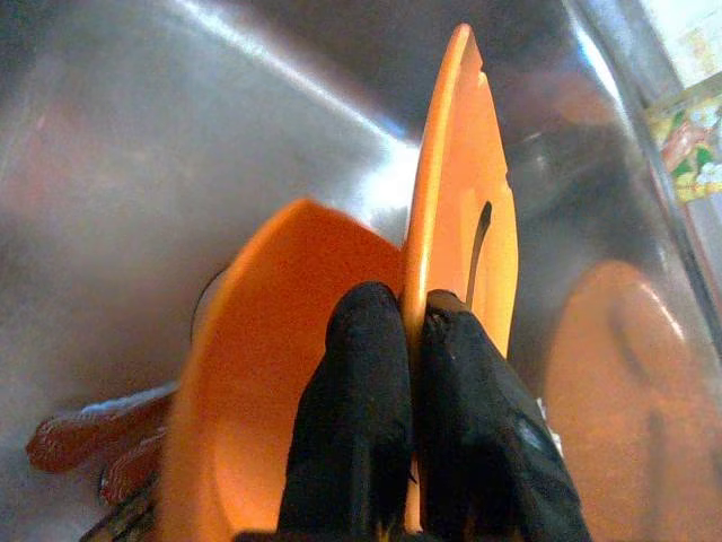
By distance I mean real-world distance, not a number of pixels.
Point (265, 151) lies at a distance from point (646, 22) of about 31.1 centimetres.
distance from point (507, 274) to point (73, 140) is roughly 21.7 centimetres
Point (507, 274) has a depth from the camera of 25.3 centimetres.
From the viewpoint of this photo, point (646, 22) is 34.7 centimetres away.
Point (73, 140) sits 19.0 centimetres from the camera.
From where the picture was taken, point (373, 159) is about 32.4 centimetres away.
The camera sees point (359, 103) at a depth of 30.8 centimetres.
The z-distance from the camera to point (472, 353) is 7.1 centimetres.
